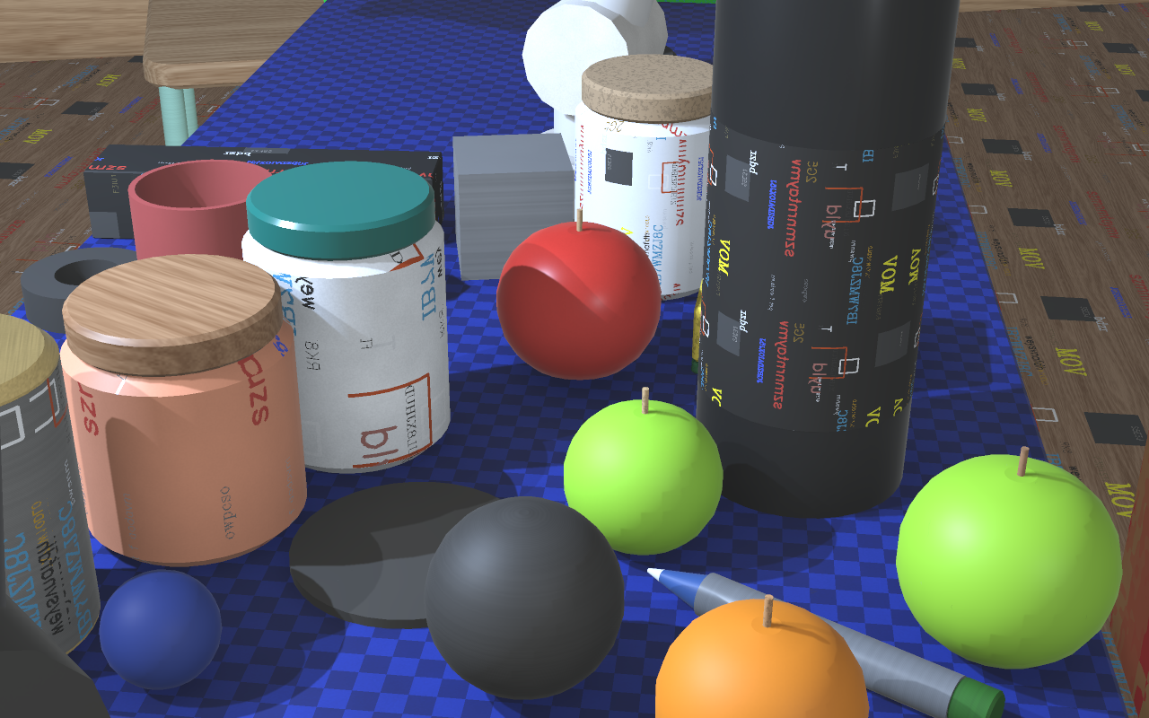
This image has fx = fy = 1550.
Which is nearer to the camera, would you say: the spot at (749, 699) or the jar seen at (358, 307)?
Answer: spot at (749, 699)
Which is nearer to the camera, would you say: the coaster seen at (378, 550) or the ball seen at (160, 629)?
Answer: ball
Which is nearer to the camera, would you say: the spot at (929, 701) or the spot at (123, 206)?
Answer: spot at (929, 701)
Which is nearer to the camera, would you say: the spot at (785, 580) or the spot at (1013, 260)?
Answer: spot at (785, 580)
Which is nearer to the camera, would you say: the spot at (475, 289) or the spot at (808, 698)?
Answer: spot at (808, 698)
